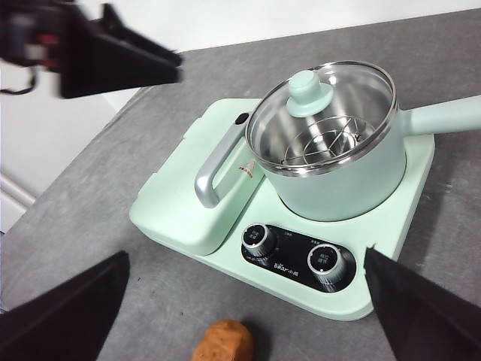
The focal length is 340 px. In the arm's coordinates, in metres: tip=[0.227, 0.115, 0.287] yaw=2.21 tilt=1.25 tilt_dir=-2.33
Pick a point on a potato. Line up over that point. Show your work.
Potato: at (223, 342)
Spot straight below the gripper: below the image
Error right in the image ≈ -0.132 m
Error up in the image ≈ 0.073 m
Image right, in the arm's axes = (cos(yaw), sin(yaw)) = (cos(2.21), sin(2.21)) = (-0.597, 0.803)
Image up, in the arm's axes = (-sin(yaw), cos(yaw)) = (-0.803, -0.597)
Move = error right · image right + error up · image up = -0.132 · (-0.597, 0.803) + 0.073 · (-0.803, -0.597) = (0.020, -0.150) m
Goal = tip + move = (0.227, 0.115) + (0.020, -0.150) = (0.247, -0.035) m
Length of the move = √(0.020² + (-0.150)²) = 0.151 m
Lined up to begin with (within 0.02 m)? 0.151 ≥ 0.02, so no
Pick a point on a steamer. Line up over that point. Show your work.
Steamer: at (338, 161)
Spot straight below the gripper: below the image
Error right in the image ≈ 0.034 m
Error up in the image ≈ 0.163 m
Image right, in the arm's axes = (cos(yaw), sin(yaw)) = (cos(2.21), sin(2.21)) = (-0.597, 0.803)
Image up, in the arm's axes = (-sin(yaw), cos(yaw)) = (-0.803, -0.597)
Move = error right · image right + error up · image up = 0.034 · (-0.597, 0.803) + 0.163 · (-0.803, -0.597) = (-0.151, -0.070) m
Goal = tip + move = (0.227, 0.115) + (-0.151, -0.070) = (0.076, 0.045) m
Length of the move = √((-0.151)² + (-0.070)²) = 0.166 m
Lined up to begin with (within 0.02 m)? 0.166 ≥ 0.02, so no
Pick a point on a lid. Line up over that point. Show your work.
Lid: at (319, 113)
Spot straight below the gripper: below the image
Error right in the image ≈ 0.031 m
Error up in the image ≈ 0.236 m
Image right, in the arm's axes = (cos(yaw), sin(yaw)) = (cos(2.21), sin(2.21)) = (-0.597, 0.803)
Image up, in the arm's axes = (-sin(yaw), cos(yaw)) = (-0.803, -0.597)
Move = error right · image right + error up · image up = 0.031 · (-0.597, 0.803) + 0.236 · (-0.803, -0.597) = (-0.208, -0.116) m
Goal = tip + move = (0.227, 0.115) + (-0.208, -0.116) = (0.019, -0.001) m
Length of the move = √((-0.208)² + (-0.116)²) = 0.238 m
Lined up to begin with (within 0.02 m)? 0.238 ≥ 0.02, so no
